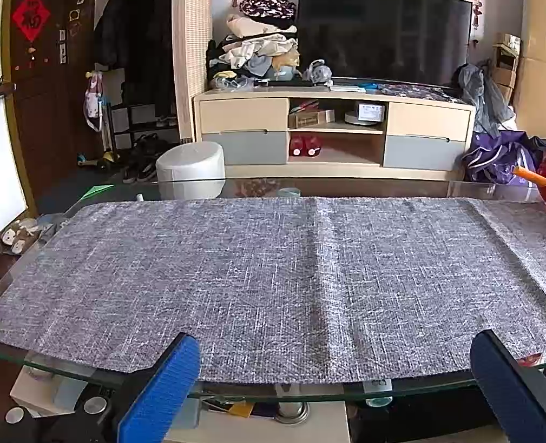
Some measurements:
> Give a pixel on a grey cloth, and its distance along the optical axis in centimetres.
(314, 282), 40.3 cm
